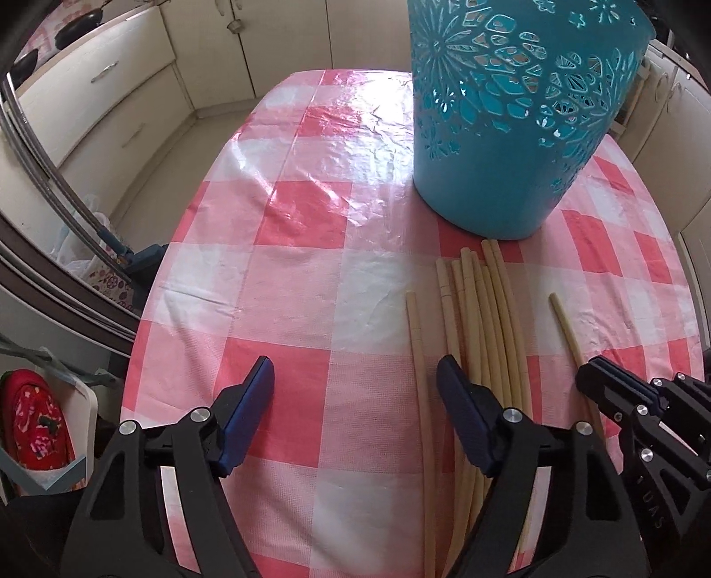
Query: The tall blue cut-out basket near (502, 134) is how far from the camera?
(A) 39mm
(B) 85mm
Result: (B)
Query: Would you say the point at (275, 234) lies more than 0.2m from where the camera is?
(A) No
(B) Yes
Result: (A)
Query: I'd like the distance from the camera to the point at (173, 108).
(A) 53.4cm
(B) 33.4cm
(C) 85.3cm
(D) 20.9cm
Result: (C)
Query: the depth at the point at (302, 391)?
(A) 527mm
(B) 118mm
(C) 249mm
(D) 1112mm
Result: (B)
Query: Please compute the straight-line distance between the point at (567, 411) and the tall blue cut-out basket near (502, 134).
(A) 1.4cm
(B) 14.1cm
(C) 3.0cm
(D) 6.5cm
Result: (B)
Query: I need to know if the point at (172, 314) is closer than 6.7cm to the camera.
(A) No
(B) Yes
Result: (A)
